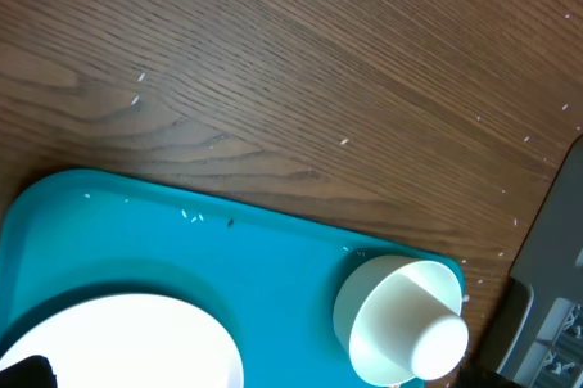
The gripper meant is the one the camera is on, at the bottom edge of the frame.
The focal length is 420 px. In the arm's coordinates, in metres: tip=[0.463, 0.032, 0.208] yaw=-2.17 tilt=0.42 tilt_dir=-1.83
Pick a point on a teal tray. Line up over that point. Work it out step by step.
Teal tray: pixel (107, 234)
Where the gripper would land: (133, 191)
Gap right in the picture ≈ -0.019 m
Gap up in the picture ≈ -0.030 m
Picture right, in the arm's axes = (cos(yaw), sin(yaw)) = (cos(-2.17), sin(-2.17)) = (-0.564, -0.826)
Picture up, in the arm's axes = (-sin(yaw), cos(yaw)) = (0.826, -0.564)
Move = gap right × picture right + gap up × picture up = -0.019 × (-0.564, -0.826) + (-0.030) × (0.826, -0.564) = (-0.014, 0.033) m
Goal = tip + move = (0.463, 0.032) + (-0.014, 0.033) = (0.449, 0.065) m
Length of the move = √((-0.014)² + 0.033²) = 0.036 m
Lined up before the move (within 0.02 m)? 0.036 ≥ 0.02, so no
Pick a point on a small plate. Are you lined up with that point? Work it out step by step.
Small plate: pixel (141, 353)
Where the gripper would land: (133, 191)
Gap right in the picture ≈ -0.004 m
Gap up in the picture ≈ -0.122 m
Picture right, in the arm's axes = (cos(yaw), sin(yaw)) = (cos(-2.17), sin(-2.17)) = (-0.564, -0.826)
Picture up, in the arm's axes = (-sin(yaw), cos(yaw)) = (0.826, -0.564)
Move = gap right × picture right + gap up × picture up = -0.004 × (-0.564, -0.826) + (-0.122) × (0.826, -0.564) = (-0.099, 0.072) m
Goal = tip + move = (0.463, 0.032) + (-0.099, 0.072) = (0.364, 0.104) m
Length of the move = √((-0.099)² + 0.072²) = 0.122 m
Lined up (within 0.02 m)? 0.122 ≥ 0.02, so no
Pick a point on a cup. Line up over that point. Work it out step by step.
Cup: pixel (401, 330)
Where the gripper would land: (133, 191)
Gap right in the picture ≈ 0.180 m
Gap up in the picture ≈ -0.108 m
Picture right, in the arm's axes = (cos(yaw), sin(yaw)) = (cos(-2.17), sin(-2.17)) = (-0.564, -0.826)
Picture up, in the arm's axes = (-sin(yaw), cos(yaw)) = (0.826, -0.564)
Move = gap right × picture right + gap up × picture up = 0.180 × (-0.564, -0.826) + (-0.108) × (0.826, -0.564) = (-0.191, -0.088) m
Goal = tip + move = (0.463, 0.032) + (-0.191, -0.088) = (0.272, -0.056) m
Length of the move = √((-0.191)² + (-0.088)²) = 0.210 m
Lined up before the move (within 0.02 m)? 0.210 ≥ 0.02, so no
